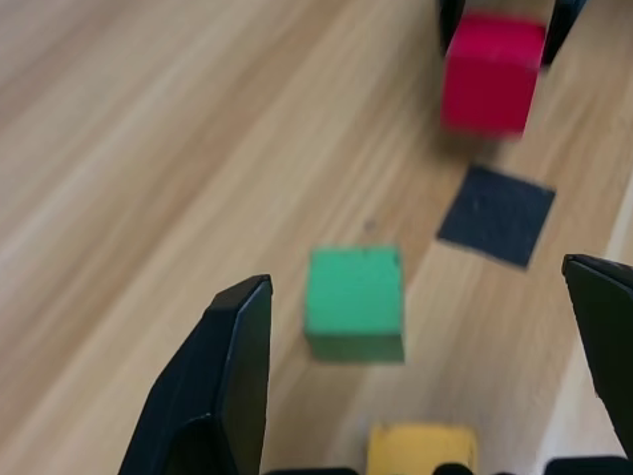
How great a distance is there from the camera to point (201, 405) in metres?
0.079

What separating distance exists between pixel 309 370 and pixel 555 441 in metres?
0.110

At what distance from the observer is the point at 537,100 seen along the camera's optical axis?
304mm

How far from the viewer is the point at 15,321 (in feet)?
0.928

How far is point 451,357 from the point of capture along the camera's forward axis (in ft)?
0.760

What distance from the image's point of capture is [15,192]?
13.18 inches

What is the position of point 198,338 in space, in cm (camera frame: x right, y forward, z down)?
(-2.1, 9.4, 1.8)

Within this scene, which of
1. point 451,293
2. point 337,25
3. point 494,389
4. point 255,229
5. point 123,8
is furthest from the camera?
point 123,8

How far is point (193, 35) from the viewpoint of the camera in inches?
15.41

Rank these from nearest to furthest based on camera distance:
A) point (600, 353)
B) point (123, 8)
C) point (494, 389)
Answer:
point (600, 353), point (494, 389), point (123, 8)

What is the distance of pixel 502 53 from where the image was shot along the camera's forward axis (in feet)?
0.733

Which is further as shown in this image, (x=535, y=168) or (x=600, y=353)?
(x=535, y=168)

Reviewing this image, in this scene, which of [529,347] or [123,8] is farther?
[123,8]

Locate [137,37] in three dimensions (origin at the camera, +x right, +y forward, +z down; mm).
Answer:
(-131, 401, -146)

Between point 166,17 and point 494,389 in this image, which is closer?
point 494,389

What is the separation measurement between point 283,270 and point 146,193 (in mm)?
103

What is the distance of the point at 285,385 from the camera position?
0.239 metres

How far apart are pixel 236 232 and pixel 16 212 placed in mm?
140

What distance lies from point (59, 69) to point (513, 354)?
0.363 metres

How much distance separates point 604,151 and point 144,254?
0.844 feet

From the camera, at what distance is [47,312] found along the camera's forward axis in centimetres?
28.3

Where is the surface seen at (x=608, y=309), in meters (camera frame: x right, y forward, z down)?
(0.058, 0.099, 0.014)

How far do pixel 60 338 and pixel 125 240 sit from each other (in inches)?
2.43
